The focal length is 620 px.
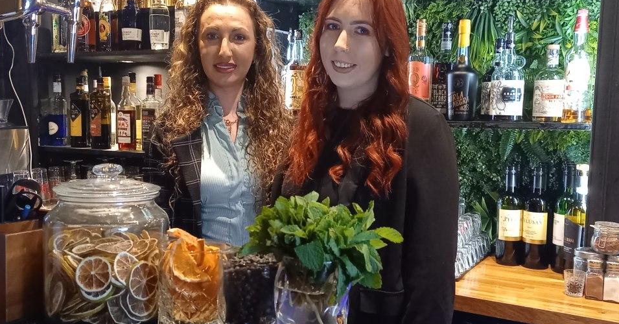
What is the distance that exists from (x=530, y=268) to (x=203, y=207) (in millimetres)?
1077

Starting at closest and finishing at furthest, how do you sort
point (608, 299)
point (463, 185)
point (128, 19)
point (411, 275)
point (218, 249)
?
point (218, 249)
point (411, 275)
point (608, 299)
point (463, 185)
point (128, 19)

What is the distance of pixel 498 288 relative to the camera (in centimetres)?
178

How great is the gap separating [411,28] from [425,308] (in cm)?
138

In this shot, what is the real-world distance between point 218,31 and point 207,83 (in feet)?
0.58

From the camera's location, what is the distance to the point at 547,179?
6.90 feet

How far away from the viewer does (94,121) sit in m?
2.91

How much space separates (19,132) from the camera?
2734 millimetres

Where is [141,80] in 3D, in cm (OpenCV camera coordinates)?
(-85, -41, 313)

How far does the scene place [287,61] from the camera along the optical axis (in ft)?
7.96

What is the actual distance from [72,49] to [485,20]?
1551mm

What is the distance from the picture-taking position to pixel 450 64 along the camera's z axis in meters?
2.14

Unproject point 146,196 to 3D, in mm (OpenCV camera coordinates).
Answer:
(-239, 50, 903)

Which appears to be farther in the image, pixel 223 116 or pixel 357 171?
pixel 223 116

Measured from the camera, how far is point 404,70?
140cm

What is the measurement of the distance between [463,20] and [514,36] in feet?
0.87

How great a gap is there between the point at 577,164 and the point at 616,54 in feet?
1.50

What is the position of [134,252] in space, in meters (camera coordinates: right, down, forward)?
(-0.25, 0.13, 0.87)

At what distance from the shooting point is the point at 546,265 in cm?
204

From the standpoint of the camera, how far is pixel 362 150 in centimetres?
137

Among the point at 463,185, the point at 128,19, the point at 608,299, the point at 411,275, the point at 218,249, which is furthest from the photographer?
the point at 128,19

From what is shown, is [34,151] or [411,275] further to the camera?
[34,151]
